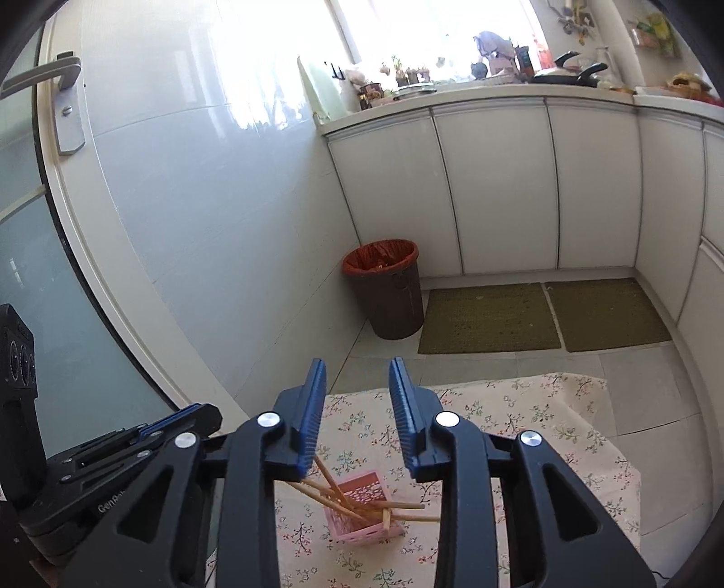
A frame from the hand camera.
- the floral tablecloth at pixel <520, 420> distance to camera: 13.8 inches
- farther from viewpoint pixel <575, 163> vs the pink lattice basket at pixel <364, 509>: Pixel <575, 163>
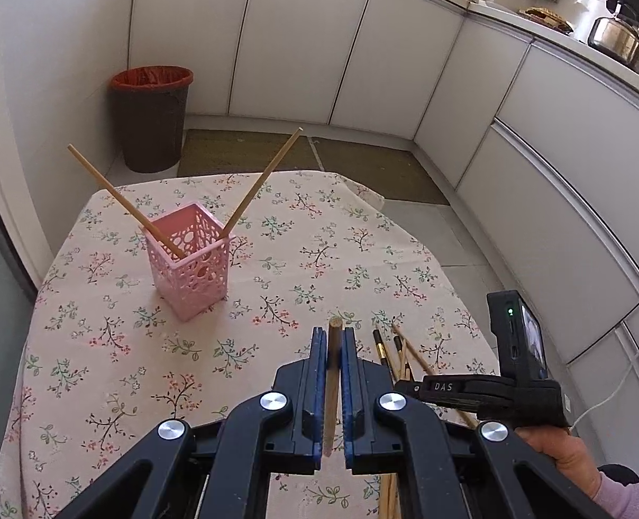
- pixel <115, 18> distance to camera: 24.4 inches
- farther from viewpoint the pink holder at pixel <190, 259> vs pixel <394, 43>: Pixel <394, 43>
